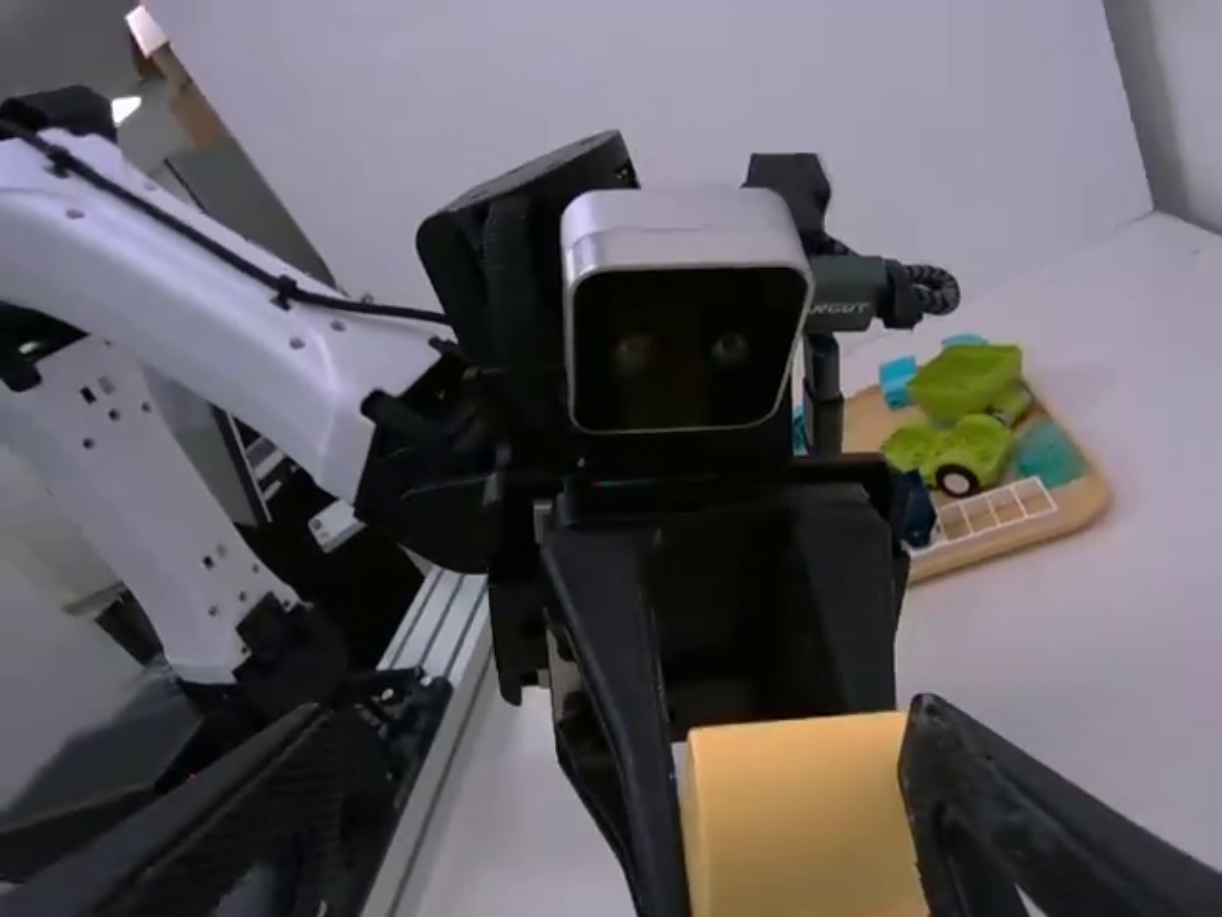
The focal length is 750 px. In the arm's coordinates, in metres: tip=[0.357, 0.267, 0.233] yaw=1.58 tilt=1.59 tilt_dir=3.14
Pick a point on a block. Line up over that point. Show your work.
Block: at (802, 824)
Going straight down, the gripper lands at: (679, 823)
Offset right in the image ≈ 0.016 m
Offset up in the image ≈ -0.004 m
Image right, in the arm's axes = (cos(yaw), sin(yaw)) = (cos(1.58), sin(1.58)) = (-0.009, 1.000)
Image up, in the arm's axes = (-sin(yaw), cos(yaw)) = (-1.000, -0.009)
Move = offset right × image right + offset up × image up = 0.016 × (-0.009, 1.000) + (-0.004) × (-1.000, -0.009) = (0.004, 0.016) m
Goal = tip + move = (0.357, 0.267) + (0.004, 0.016) = (0.361, 0.283) m
Length of the move = √(0.004² + 0.016²) = 0.016 m
Lined up to begin with (within 0.02 m)? 0.016 < 0.02, so yes
